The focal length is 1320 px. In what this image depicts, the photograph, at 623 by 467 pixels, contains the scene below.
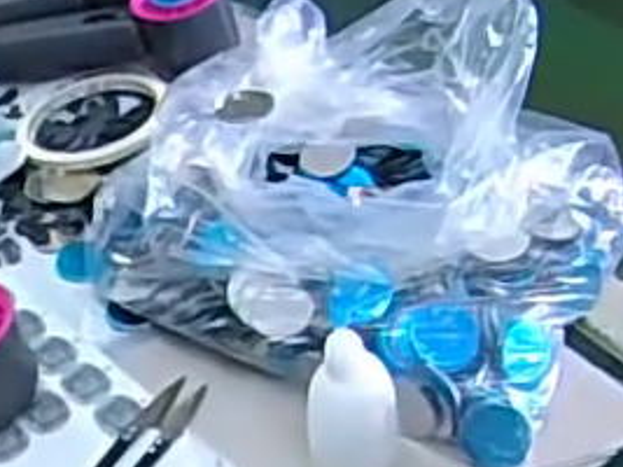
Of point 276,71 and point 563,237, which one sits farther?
point 276,71

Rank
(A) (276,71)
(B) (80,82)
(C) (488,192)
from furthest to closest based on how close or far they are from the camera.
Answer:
(B) (80,82) > (A) (276,71) > (C) (488,192)

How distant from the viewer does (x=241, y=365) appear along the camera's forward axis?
0.629 m

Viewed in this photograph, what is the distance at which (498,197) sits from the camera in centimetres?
60.9

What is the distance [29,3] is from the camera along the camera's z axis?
0.850 meters

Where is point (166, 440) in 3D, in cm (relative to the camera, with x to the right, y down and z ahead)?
(-6.6, 9.4, 60.9)

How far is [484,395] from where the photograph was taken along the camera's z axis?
0.580 meters

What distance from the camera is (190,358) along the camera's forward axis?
2.113 ft

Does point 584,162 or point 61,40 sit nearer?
point 584,162

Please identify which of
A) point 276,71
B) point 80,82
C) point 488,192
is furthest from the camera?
point 80,82

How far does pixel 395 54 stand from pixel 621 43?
0.603 feet

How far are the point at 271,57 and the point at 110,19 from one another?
0.522 feet

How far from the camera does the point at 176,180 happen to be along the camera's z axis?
651mm

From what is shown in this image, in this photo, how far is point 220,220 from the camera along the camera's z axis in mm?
650

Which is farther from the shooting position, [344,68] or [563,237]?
[344,68]

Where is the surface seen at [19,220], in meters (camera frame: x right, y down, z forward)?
(-0.161, -0.007, 0.740)

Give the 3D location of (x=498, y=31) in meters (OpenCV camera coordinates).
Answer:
(0.092, -0.099, 0.642)

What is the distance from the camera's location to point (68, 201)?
743 mm

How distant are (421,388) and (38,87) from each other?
373mm

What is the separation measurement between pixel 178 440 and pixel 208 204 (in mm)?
118

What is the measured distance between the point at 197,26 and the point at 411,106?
15.7cm

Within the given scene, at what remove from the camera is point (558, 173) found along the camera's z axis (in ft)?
2.044

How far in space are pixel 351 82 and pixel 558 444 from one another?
0.738 feet
